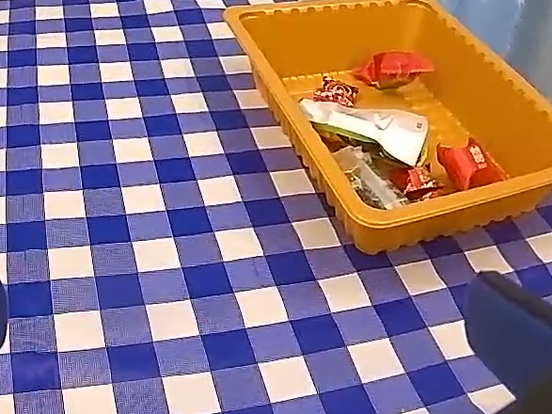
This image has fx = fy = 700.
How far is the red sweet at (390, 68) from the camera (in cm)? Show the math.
Actual size: about 6.1 cm
Opposite edges: (361, 79), (425, 57)
Size in pixels = sqrt((425 - 361)^2 + (79 - 57)^2) = 68 px
Distance from the camera = focal length * actual size / size in pixels = 700 * 6.1 / 68 = 62.8 cm
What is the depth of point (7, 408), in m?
0.340
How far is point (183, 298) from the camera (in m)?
0.418
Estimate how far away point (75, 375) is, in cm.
36.4
